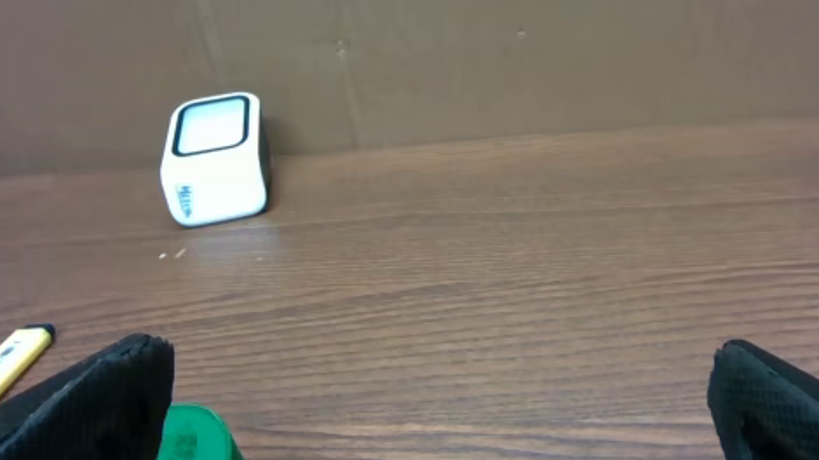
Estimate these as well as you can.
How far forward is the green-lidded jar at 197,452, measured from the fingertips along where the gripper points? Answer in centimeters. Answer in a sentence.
The approach depth from the fingertips to the green-lidded jar at 197,452 is about 7.0 centimeters.
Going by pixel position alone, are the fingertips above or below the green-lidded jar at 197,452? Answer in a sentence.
The fingertips appear above the green-lidded jar at 197,452 in the picture.
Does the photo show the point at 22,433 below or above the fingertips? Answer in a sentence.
The point at 22,433 appears below the fingertips in the photo.
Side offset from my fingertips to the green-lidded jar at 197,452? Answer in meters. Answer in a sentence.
The horizontal offset in the image from the tool tip to the green-lidded jar at 197,452 is 0.090 meters to the left.
